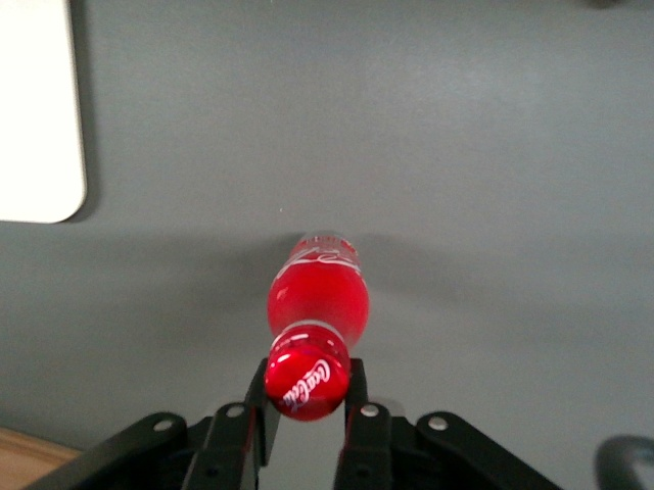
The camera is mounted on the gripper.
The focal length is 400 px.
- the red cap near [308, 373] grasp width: 26 millimetres
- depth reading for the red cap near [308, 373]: 122 millimetres
